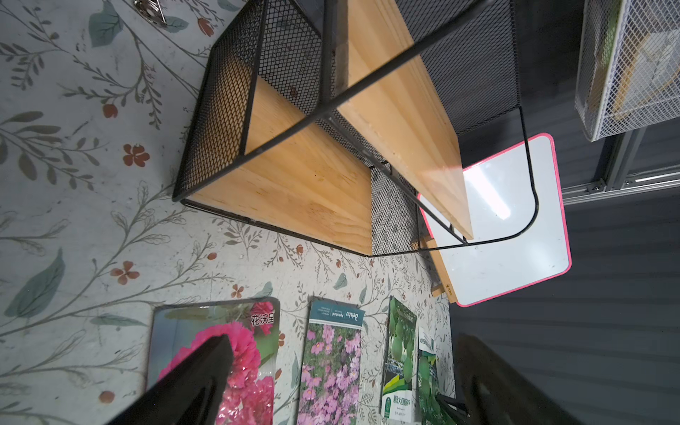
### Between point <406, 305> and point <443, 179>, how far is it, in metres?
0.351 metres

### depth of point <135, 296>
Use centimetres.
16.4 centimetres

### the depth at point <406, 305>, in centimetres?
50.5 centimetres

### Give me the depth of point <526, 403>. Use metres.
0.061 metres

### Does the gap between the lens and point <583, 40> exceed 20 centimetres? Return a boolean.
true

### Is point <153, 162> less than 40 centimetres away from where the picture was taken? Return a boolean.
true

